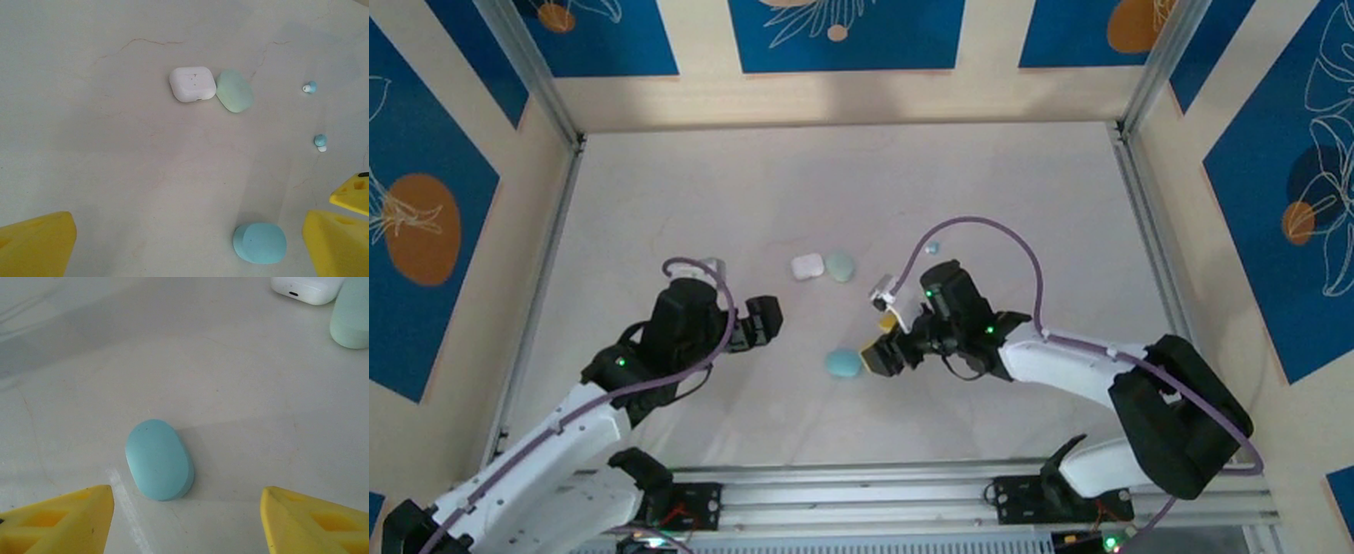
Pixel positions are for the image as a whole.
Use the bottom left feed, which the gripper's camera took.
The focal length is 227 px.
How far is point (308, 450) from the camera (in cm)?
15.4
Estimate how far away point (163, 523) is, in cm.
16.1
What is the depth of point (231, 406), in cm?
18.2
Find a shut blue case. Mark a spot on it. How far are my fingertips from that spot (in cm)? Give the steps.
Where the fingertips would meet: at (186, 496), depth: about 9.4 cm
Shut blue case: at (158, 459), depth: about 15.4 cm
Ahead = object depth - fingertip depth = 15.4 - 9.4 = 6.0 cm
Right of the fingertips: about -1.8 cm
Down from the fingertips: about -0.4 cm
Distance = sqrt(ahead^2 + right^2 + down^2) = sqrt(6.0^2 + (-1.8)^2 + (-0.4)^2) = 6.3 cm
